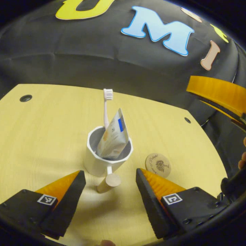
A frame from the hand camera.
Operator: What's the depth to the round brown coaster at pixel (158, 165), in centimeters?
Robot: The round brown coaster at pixel (158, 165) sits about 31.4 cm away.
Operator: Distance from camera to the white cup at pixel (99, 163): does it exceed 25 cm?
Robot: no
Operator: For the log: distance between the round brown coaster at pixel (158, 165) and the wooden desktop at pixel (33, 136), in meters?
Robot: I get 0.395 m.
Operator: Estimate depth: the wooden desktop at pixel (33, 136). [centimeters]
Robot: 23.0 cm from the camera.
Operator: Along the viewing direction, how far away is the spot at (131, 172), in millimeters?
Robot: Roughly 268 mm.
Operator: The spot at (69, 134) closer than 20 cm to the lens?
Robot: no
